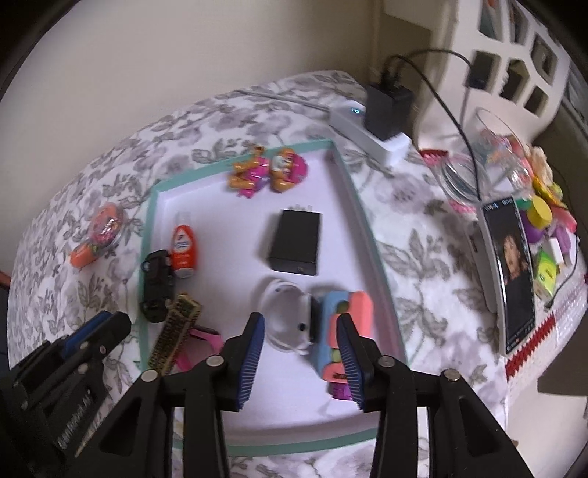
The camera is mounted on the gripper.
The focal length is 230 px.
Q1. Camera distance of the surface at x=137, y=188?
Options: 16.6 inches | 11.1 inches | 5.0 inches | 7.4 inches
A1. 11.1 inches

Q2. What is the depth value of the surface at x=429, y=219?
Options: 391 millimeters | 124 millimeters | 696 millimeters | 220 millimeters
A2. 220 millimeters

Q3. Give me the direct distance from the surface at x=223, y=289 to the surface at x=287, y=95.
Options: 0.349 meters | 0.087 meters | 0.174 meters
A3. 0.349 meters

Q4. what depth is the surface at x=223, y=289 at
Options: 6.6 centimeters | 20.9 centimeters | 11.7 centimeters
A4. 20.9 centimeters

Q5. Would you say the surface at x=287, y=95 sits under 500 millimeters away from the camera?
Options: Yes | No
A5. Yes

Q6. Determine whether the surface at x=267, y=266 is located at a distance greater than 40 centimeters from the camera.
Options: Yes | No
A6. No

